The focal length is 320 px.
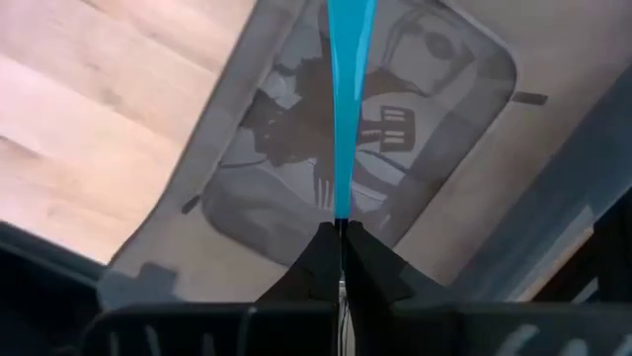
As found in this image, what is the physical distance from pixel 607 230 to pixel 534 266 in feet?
0.151

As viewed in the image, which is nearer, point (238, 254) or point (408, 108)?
point (408, 108)

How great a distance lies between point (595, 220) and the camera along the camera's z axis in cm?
19.2

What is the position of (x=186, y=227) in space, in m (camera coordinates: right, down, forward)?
(-0.080, 0.030, 0.201)

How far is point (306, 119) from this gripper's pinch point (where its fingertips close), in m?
0.088

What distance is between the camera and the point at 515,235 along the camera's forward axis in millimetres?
197

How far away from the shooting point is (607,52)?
0.164 m

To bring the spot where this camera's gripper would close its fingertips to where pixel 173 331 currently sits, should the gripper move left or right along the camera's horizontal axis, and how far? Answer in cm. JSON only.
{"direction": "left", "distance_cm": 2.6}

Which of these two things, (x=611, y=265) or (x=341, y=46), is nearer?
(x=341, y=46)

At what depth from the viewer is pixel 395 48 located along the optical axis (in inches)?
6.53

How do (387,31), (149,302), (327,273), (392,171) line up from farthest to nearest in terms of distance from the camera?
1. (149,302)
2. (392,171)
3. (387,31)
4. (327,273)

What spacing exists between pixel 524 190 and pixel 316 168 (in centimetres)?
12.4

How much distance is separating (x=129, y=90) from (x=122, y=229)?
0.088 m

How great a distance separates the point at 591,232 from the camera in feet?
0.638

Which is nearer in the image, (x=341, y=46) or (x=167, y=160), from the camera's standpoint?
(x=341, y=46)

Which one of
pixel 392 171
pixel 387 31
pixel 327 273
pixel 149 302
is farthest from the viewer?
pixel 149 302

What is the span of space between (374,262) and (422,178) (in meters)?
0.123

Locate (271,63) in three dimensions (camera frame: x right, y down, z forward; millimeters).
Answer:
(-23, -62, 169)

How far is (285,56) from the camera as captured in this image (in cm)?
16.8

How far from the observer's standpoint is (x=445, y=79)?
0.170 m

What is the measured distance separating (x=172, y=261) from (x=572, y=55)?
0.852 feet

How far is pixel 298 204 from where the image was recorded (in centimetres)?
19.4

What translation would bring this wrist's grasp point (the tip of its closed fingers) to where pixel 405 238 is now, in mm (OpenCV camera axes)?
(47, 18, 91)

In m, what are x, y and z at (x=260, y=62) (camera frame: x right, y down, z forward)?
(-0.028, -0.062, 0.169)

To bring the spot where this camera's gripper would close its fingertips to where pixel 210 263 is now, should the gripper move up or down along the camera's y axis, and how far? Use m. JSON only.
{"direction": "down", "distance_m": 0.036}

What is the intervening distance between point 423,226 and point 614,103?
0.395 feet

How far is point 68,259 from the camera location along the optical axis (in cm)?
21.0
